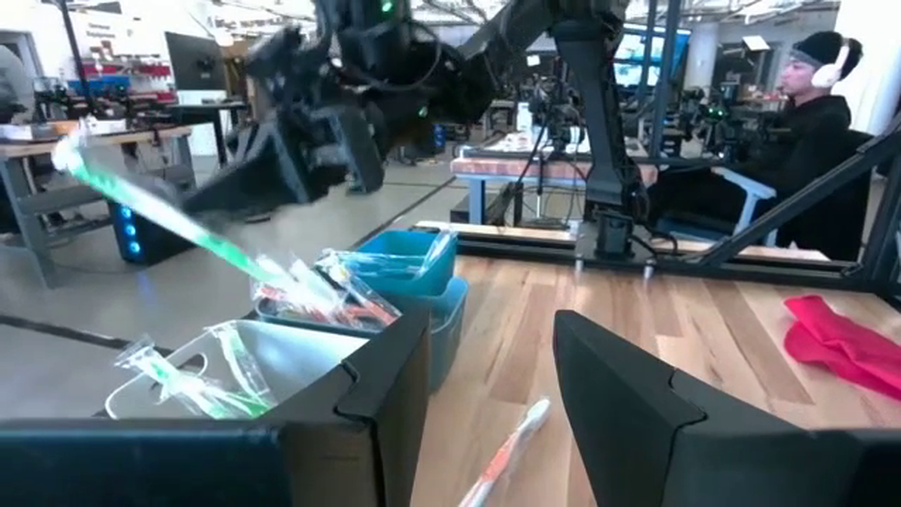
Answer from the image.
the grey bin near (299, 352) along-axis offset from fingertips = 267mm.
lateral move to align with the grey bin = Left by 153mm.
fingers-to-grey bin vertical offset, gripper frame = Down by 170mm.
